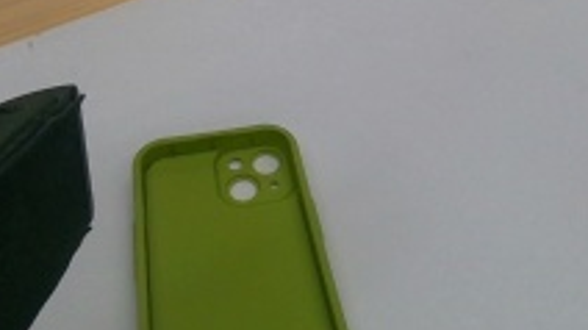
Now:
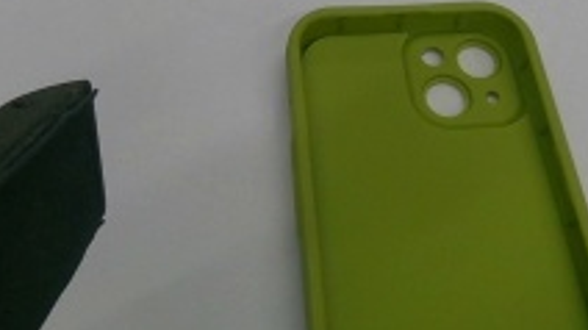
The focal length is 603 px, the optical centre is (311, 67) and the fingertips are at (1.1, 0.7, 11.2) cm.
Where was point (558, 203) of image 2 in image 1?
[312, 252]
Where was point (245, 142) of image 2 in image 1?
[103, 239]
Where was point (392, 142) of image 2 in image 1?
[204, 221]
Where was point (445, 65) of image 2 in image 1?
[243, 168]
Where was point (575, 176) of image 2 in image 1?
[319, 226]
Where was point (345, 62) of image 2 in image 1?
[174, 173]
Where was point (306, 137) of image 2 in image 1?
[143, 225]
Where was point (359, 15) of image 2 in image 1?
[183, 141]
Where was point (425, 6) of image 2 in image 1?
[227, 131]
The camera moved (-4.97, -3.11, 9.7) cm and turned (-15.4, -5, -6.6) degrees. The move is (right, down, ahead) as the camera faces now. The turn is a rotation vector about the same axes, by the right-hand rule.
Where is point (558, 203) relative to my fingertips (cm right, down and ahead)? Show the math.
Same point in image 1: (312, 252)
Lens distortion: small
Corrected for the turn = (312, 252) rotated by (15.4, 5, 6.6) degrees = (352, 87)
Parallax in x = 352 - 558 = -206 px
Pixels from centre = 352 - 311 = 41 px
Depth = (focal length * move right - pixels from centre * move ahead) / parallax = (603 * (-4.97) - 41 * 9.7) / (-206) = (-2996.91 - 397.7) / (-206) = -3394.61 / (-206) = 16.5 cm
Right of the camera = (x - centre x) * depth / focal length = (558 - 311) * 16.5 / 603 = 6.8 cm
Down from the camera = (y - centre y) * depth / focal length = (203 - 67) * 16.5 / 603 = 3.7 cm
From the fingertips = (right, down, depth) - fingertips = (6.8, 3.7, 16.5) - (1.1, 0.7, 11.2) = (5.7, 3.0, 5.3) cm
Between the fingers? no
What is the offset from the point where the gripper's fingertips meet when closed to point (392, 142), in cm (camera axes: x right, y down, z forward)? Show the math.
Same point in image 1: (204, 221)
Lens distortion: small
Corrected for the turn = (204, 221) rotated by (15.4, 5, 6.6) degrees = (253, 45)
Parallax in x = 253 - 392 = -139 px
Pixels from centre = 253 - 311 = -58 px
Depth = (focal length * move right - pixels from centre * move ahead) / parallax = (603 * (-4.97) - (-58) * 9.7) / (-139) = (-2996.91 - (-562.6)) / (-139) = -2434.31 / (-139) = 17.5 cm
Right of the camera = (x - centre x) * depth / focal length = (392 - 311) * 17.5 / 603 = 2.4 cm
Down from the camera = (y - centre y) * depth / focal length = (142 - 67) * 17.5 / 603 = 2.2 cm
From the fingertips = (right, down, depth) - fingertips = (2.4, 2.2, 17.5) - (1.1, 0.7, 11.2) = (1.3, 1.5, 6.3) cm
Between the fingers? no
